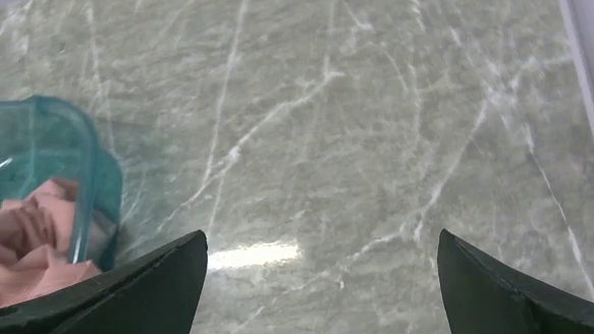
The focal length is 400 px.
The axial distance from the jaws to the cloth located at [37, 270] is 109 millimetres.
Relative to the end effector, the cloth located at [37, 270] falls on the left.
